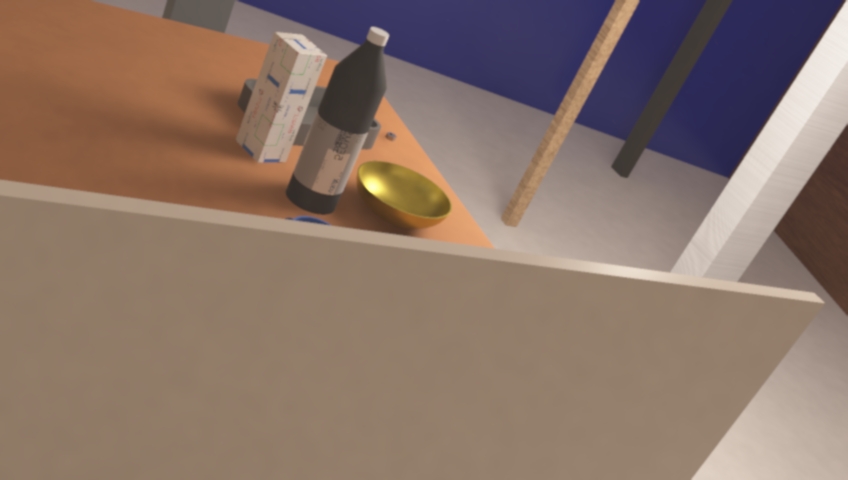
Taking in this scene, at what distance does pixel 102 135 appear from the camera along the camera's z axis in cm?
144.8

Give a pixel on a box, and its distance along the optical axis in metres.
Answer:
[280, 97], 1.529 metres

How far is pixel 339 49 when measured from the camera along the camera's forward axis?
14.269 ft

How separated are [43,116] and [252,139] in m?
0.335

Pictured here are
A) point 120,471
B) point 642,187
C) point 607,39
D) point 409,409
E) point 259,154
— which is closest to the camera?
point 120,471

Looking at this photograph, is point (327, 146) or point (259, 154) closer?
point (327, 146)

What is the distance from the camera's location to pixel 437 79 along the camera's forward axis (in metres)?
4.576

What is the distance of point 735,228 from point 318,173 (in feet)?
6.050

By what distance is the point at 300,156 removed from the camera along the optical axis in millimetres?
1500

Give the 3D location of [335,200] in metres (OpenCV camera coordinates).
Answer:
(-0.146, -0.065, 1.525)

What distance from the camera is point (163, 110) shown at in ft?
5.259

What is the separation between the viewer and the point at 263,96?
1558mm

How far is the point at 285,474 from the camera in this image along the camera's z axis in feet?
3.042

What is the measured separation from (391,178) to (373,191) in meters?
0.051

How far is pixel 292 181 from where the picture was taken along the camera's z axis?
4.968 ft

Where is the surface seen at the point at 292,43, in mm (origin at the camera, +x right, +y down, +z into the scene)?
(-215, -321, 1514)

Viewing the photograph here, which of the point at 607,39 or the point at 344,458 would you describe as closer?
the point at 344,458

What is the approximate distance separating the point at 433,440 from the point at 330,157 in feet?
2.001
